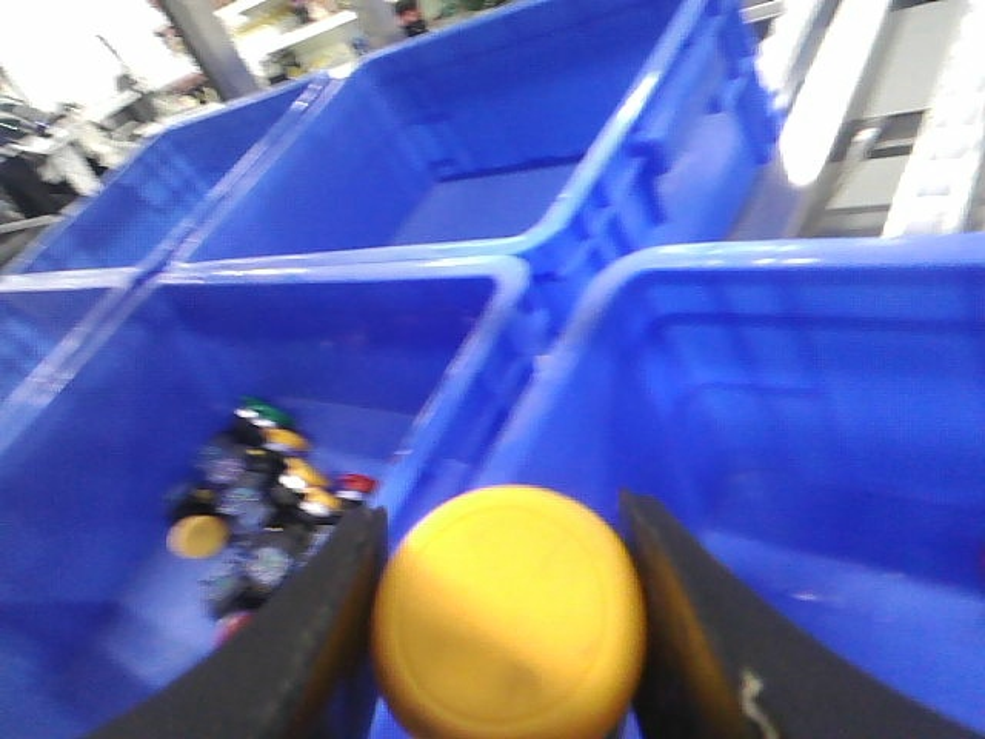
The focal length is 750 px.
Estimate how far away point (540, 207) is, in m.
0.71
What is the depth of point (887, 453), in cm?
34.5
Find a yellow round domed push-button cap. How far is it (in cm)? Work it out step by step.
Pixel: (510, 608)
Endpoints: (374, 611), (644, 611)
Size in the image = 644 - 374 = 270 px
Real size ≈ 3.4 cm
Distance = focal length × real size / size in the image = 750 × 3.4 / 270 = 9.4 cm
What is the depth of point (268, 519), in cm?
56.1
